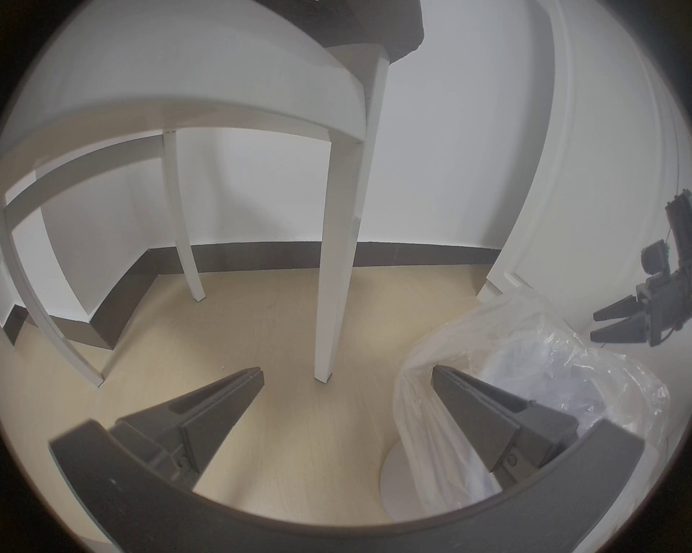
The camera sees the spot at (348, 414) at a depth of 0.268 m.
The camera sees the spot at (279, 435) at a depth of 0.222 m.
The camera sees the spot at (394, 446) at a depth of 0.226 m.
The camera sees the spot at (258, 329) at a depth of 0.376 m.
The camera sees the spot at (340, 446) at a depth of 0.224 m.
